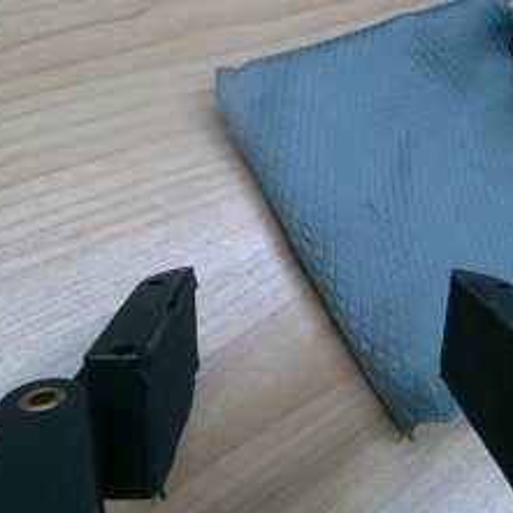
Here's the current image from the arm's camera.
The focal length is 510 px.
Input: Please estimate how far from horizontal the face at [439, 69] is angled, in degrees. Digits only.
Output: 24
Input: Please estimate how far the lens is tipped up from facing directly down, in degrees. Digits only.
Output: 34
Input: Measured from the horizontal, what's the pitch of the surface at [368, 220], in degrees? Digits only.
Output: 6
